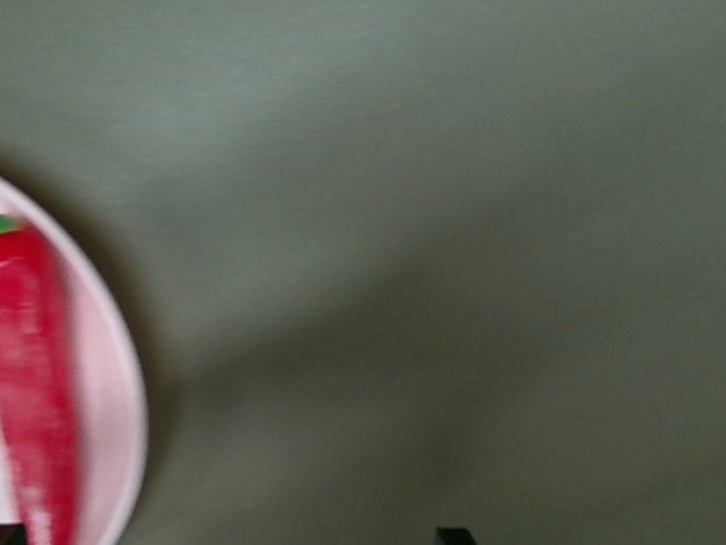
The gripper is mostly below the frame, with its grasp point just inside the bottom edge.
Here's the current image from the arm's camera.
How far is the red chili pepper beyond where the jaws currently end, along the gripper axis? Say it as you would aloud.
seven centimetres
Does reaching the red chili pepper mean moving the hand left or right?
left
For the tool to point directly at the red chili pepper, does it move up or down in the camera picture?
up
